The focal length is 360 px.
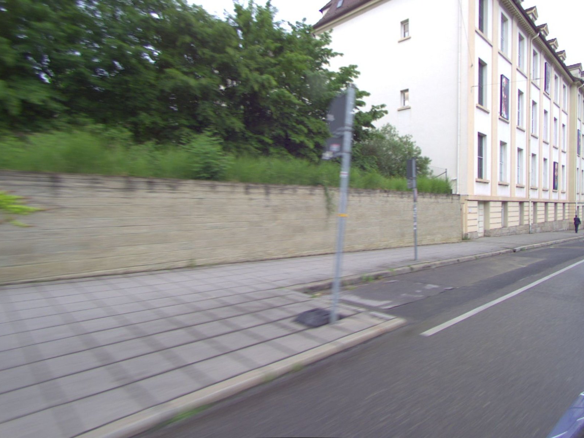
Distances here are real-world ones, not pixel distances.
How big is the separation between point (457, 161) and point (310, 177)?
1432 cm

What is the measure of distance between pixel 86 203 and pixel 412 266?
8277mm

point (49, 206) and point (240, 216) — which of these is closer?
point (49, 206)

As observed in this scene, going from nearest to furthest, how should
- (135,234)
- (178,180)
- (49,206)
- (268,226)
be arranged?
(49,206) < (135,234) < (178,180) < (268,226)

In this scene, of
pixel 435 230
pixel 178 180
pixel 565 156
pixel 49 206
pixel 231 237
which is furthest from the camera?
pixel 565 156

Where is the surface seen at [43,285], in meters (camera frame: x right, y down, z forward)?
(-4.35, 1.13, 6.48)

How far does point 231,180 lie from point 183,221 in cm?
189

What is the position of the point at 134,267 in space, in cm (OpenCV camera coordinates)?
(-340, 101, 795)

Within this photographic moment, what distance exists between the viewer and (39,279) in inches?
268

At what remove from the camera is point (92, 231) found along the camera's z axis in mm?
7405

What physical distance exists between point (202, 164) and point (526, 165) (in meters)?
31.4

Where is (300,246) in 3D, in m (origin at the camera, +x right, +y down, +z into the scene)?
(0.25, 0.82, 11.38)

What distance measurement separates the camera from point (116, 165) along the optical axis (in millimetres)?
8196

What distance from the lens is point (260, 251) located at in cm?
1033

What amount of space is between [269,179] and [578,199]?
160 feet

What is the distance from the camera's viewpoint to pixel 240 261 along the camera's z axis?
32.2ft

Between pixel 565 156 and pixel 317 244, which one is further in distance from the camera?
pixel 565 156

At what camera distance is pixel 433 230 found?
1763 cm

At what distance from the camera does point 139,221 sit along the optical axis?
808 cm

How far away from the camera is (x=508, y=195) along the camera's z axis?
2731 cm

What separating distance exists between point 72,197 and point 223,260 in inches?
146

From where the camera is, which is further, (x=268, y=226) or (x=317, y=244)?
(x=317, y=244)

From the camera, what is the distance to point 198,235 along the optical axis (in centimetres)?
903
